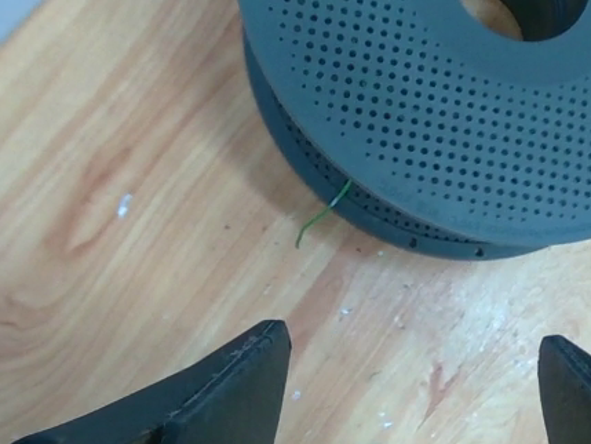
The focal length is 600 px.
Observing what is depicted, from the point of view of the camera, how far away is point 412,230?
9.28 inches

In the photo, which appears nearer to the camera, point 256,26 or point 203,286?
point 256,26

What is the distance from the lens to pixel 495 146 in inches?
7.67

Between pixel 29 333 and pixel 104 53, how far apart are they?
11.5 centimetres

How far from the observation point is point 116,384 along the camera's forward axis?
247mm

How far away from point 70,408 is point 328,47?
0.551 feet

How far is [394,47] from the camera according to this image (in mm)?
201

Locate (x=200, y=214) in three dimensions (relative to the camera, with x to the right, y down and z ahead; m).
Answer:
(-0.037, -0.003, 0.258)

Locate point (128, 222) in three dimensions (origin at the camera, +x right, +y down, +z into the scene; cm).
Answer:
(-6.5, 0.1, 25.7)

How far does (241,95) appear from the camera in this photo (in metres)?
0.265

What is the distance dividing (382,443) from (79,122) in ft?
0.591

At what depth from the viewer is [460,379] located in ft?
0.816

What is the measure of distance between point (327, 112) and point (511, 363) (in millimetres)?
140

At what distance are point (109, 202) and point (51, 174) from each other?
24 millimetres

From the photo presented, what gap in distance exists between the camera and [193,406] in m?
0.095

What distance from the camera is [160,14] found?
27.0cm

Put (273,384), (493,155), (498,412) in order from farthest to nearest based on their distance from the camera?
(498,412), (493,155), (273,384)

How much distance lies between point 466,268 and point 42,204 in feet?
0.573

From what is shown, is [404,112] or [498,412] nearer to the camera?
[404,112]

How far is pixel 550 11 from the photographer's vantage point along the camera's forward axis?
9.31 inches

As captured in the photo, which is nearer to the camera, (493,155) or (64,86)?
(493,155)

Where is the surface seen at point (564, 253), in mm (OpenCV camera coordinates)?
(124, 14, 258)

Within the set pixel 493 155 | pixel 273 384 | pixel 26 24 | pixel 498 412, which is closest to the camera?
pixel 273 384
